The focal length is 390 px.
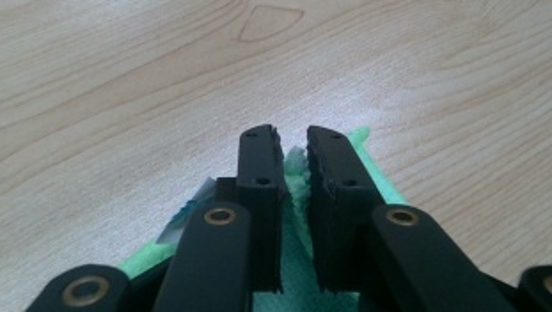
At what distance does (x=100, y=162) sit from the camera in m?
0.12

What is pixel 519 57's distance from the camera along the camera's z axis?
0.17m

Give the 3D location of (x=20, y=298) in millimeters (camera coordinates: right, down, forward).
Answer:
(-70, 39, 102)

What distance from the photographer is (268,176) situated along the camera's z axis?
3.39 inches

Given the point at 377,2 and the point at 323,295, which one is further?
the point at 377,2

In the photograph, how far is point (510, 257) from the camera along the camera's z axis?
5.19 inches

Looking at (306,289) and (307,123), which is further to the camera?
(307,123)

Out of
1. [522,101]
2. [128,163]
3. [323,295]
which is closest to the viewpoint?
[323,295]

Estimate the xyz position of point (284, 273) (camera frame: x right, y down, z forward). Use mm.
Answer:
(2, 31, 101)

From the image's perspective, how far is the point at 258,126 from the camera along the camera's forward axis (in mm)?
131

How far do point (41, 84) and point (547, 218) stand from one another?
184 millimetres

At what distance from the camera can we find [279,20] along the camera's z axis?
15.5cm

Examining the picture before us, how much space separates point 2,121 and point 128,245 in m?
0.06

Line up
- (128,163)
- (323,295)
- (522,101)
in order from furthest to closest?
(522,101), (128,163), (323,295)

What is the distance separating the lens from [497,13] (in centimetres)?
17.8

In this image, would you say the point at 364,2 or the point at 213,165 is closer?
the point at 213,165

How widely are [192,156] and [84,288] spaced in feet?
0.23

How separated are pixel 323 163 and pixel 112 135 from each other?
0.07 meters

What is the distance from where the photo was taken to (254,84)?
141mm

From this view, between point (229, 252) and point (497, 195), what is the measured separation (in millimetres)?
116

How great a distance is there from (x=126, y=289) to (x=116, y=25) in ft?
0.37

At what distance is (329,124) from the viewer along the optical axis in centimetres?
14.0

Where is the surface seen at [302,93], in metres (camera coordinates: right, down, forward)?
(0.010, -0.023, 0.144)
